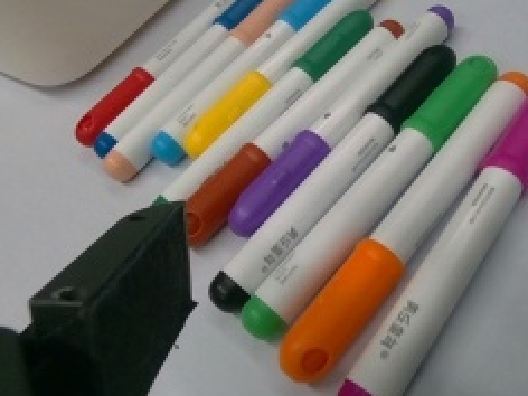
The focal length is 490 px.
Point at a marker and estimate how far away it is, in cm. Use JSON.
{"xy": [381, 374], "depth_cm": 13.2}
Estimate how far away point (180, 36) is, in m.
0.254
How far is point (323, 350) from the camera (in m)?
0.141
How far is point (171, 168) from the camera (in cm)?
21.8
